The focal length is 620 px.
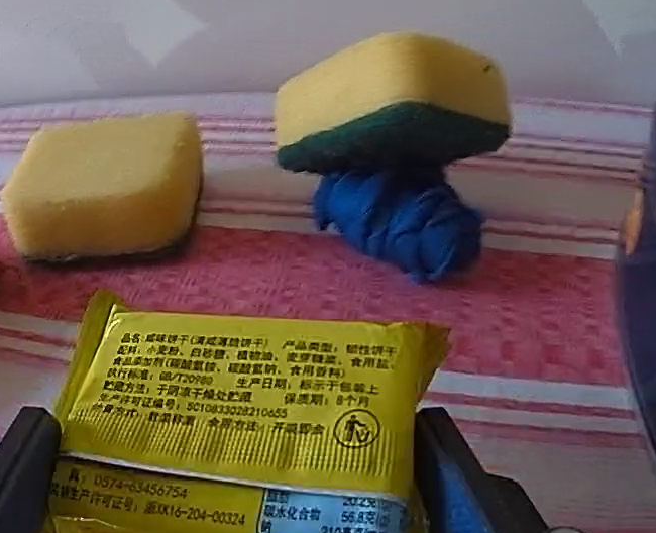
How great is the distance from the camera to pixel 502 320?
0.18 metres

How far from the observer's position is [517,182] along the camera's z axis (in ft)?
0.74

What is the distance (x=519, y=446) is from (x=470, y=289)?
0.06 metres

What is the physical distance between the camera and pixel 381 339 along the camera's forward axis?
0.12 m

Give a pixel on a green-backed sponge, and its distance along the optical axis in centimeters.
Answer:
(395,101), 16.0 centimeters

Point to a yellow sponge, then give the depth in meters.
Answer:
(107, 187), 0.194 meters

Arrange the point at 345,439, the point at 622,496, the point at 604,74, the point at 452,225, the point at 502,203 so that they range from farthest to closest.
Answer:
1. the point at 604,74
2. the point at 502,203
3. the point at 452,225
4. the point at 622,496
5. the point at 345,439

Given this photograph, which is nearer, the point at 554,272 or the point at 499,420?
the point at 499,420

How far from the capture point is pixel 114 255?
20.6 centimetres

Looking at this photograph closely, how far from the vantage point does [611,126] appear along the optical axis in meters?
0.25

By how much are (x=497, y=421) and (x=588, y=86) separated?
18.3 centimetres

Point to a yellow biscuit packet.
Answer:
(253, 389)

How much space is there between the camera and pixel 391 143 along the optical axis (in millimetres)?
177

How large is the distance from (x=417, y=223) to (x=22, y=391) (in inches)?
4.96

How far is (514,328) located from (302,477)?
98 millimetres

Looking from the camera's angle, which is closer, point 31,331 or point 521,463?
point 521,463

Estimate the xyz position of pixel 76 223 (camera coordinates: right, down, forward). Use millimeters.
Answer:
(-84, -14, 196)

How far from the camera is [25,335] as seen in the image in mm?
182

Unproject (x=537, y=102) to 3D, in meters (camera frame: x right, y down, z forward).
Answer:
(0.098, -0.074, 0.269)

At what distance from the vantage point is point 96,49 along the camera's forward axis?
0.29 meters
